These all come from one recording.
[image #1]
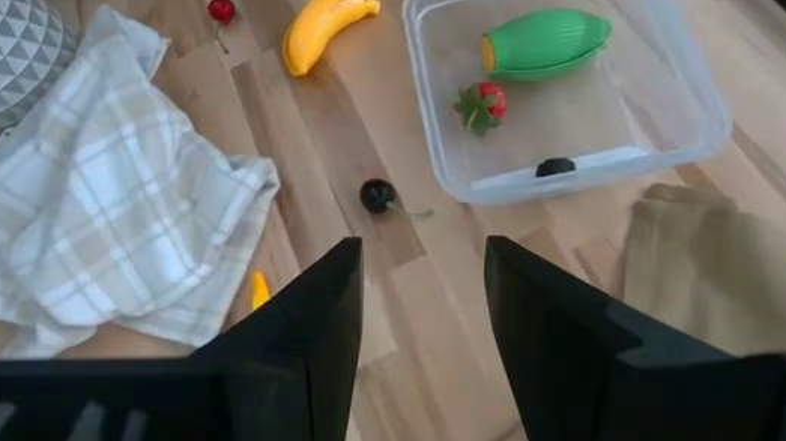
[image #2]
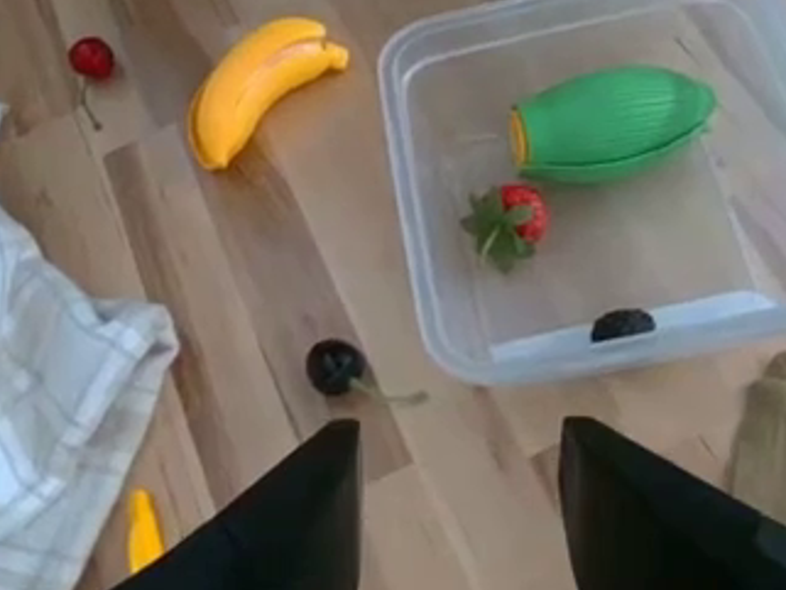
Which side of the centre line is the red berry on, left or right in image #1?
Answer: Left.
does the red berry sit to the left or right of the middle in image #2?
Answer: Left.
